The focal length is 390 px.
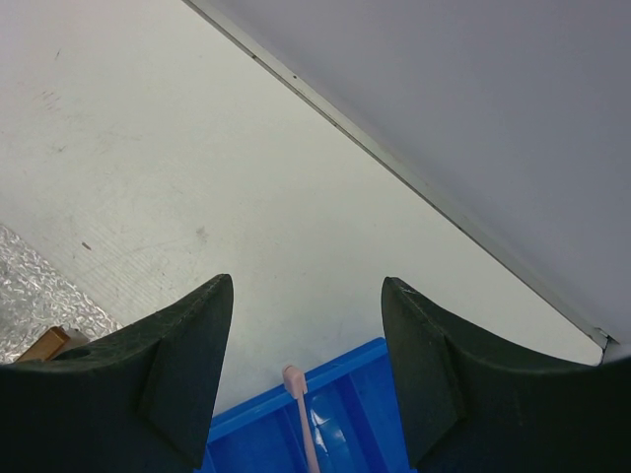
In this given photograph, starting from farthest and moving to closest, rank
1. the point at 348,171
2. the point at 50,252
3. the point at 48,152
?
1. the point at 348,171
2. the point at 48,152
3. the point at 50,252

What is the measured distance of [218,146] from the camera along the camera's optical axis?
527mm

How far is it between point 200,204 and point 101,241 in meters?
0.12

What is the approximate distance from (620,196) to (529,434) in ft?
1.77

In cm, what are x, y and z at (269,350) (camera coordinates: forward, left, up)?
(47.4, 5.4, -14.1)

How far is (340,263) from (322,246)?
0.110 ft

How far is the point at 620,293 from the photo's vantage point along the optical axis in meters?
0.58

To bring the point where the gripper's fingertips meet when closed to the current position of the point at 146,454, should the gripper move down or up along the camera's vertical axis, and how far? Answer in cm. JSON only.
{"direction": "down", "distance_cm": 2.4}

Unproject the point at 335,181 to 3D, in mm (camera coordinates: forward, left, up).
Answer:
(569, -32, 78)

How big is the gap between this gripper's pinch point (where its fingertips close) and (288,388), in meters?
0.27

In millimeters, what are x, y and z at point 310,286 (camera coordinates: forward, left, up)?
(513, 5, -67)

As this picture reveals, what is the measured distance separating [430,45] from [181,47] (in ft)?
1.12

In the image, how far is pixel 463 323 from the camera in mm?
96

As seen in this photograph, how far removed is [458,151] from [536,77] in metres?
0.16

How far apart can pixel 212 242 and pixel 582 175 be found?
468 millimetres

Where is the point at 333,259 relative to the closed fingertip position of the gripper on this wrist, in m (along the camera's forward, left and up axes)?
(0.384, -0.031, -0.015)

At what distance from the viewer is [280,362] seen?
1.558 feet

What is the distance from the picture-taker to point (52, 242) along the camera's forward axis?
1.421ft

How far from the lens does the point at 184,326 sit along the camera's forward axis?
0.307 ft

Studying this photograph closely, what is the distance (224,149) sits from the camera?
1.735ft

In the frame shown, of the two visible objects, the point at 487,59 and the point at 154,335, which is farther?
the point at 487,59

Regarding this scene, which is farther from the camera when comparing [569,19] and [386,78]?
[386,78]

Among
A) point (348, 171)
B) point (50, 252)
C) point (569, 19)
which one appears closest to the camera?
point (569, 19)

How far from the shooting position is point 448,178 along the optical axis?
616mm

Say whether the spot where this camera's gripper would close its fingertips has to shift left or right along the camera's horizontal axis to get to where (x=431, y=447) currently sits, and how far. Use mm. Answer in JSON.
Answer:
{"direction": "right", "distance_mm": 30}

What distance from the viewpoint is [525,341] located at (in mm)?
596

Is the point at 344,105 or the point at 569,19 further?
the point at 344,105
